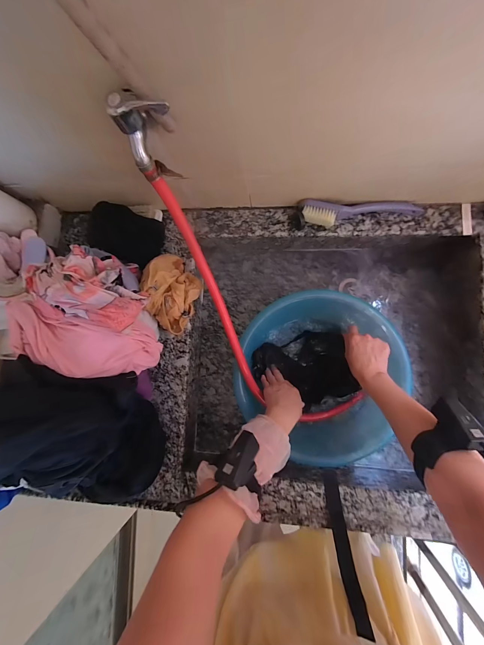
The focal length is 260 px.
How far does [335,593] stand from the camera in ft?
1.265

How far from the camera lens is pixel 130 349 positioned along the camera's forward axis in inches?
16.56

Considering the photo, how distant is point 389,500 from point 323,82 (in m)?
0.734

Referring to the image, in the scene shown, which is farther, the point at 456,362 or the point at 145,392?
the point at 456,362

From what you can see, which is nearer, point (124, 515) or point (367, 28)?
point (367, 28)

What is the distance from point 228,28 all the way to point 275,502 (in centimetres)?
77.7

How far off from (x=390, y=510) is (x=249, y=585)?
0.873ft

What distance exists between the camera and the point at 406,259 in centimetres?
65.4

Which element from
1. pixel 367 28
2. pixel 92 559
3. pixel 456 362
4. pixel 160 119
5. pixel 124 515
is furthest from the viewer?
pixel 124 515

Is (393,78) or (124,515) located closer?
(393,78)

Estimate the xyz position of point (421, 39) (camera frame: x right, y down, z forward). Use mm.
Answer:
(264, -418, 389)

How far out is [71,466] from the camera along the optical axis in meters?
0.344

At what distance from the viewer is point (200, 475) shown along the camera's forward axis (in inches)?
14.65

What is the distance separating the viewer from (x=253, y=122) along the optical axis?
472mm

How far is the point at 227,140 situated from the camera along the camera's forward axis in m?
0.479

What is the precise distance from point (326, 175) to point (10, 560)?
3.544 ft

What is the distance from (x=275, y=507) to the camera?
18.86 inches

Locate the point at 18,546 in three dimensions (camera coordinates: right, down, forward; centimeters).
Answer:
(-52.0, 52.2, 61.2)

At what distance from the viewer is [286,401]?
0.499m

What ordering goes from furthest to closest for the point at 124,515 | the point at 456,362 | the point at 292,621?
the point at 124,515 > the point at 456,362 > the point at 292,621

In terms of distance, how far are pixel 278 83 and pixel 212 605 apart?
2.364ft

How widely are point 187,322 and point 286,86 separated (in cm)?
45.4

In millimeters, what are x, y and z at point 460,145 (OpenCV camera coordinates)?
(367, -298, 442)
